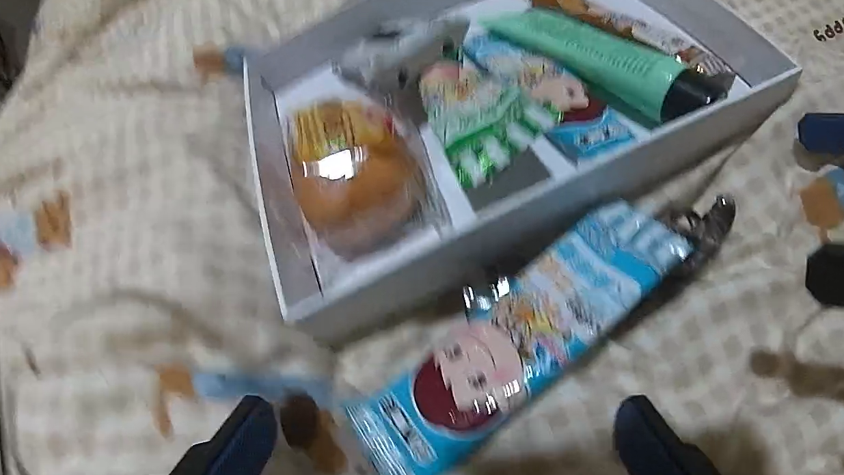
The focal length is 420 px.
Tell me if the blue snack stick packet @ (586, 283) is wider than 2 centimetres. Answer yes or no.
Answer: Yes.
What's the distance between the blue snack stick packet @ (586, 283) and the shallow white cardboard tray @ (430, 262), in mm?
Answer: Roughly 56 millimetres in a straight line.
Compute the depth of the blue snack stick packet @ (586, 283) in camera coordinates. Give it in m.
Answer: Somewhere near 0.143 metres.
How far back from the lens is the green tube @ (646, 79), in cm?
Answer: It's roughly 15.7 centimetres from the lens.
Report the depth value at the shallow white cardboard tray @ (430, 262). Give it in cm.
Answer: Close to 14.8 centimetres.
